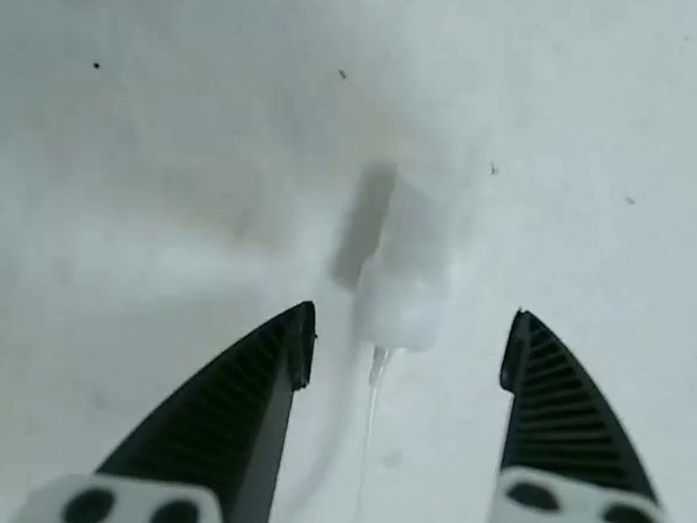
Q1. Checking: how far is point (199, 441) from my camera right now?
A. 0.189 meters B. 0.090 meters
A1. B.

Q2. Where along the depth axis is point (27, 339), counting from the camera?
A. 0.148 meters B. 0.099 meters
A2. A.

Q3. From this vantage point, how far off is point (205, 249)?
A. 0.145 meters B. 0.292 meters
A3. A.

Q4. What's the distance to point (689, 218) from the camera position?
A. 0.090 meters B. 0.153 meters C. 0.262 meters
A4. B.

